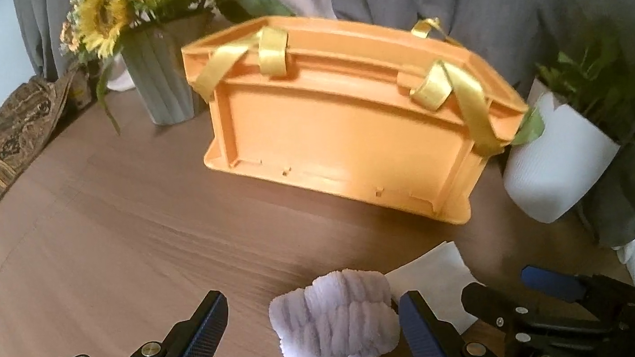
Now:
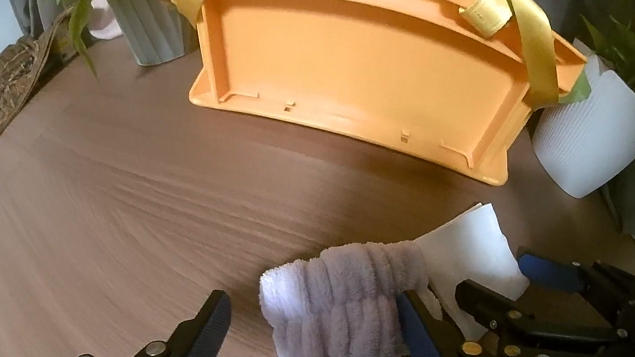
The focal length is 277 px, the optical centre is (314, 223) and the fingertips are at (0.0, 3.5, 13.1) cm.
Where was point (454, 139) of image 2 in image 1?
[421, 190]
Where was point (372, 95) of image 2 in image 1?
[350, 161]
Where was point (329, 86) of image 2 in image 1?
[316, 155]
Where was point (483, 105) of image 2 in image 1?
[439, 161]
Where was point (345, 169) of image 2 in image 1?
[332, 221]
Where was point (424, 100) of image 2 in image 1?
[391, 162]
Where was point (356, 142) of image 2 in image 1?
[340, 199]
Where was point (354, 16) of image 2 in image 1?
[332, 101]
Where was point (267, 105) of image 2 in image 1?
[268, 170]
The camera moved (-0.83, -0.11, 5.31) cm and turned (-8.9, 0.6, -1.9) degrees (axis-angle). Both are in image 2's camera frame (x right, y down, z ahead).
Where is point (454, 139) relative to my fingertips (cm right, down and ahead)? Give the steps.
In image 1: (421, 190)
Lens distortion: too large to triangulate
Estimated depth ≈ 18.4 cm
Right of the camera ≈ 10.7 cm
Down from the camera ≈ -6.3 cm
From the fingertips = (right, down, depth) - fingertips = (10.7, -6.3, 18.4) - (0.0, 3.5, 13.1) = (10.7, -9.8, 5.3) cm
Is that point where the fingertips would close? no
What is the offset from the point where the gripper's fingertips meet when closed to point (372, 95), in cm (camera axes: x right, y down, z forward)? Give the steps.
In image 1: (350, 161)
Lens distortion: too large to triangulate
Estimated depth ≈ 17.8 cm
Right of the camera ≈ 4.1 cm
Down from the camera ≈ -9.1 cm
From the fingertips = (right, down, depth) - fingertips = (4.1, -9.1, 17.8) - (0.0, 3.5, 13.1) = (4.1, -12.6, 4.7) cm
Is that point where the fingertips would close? no
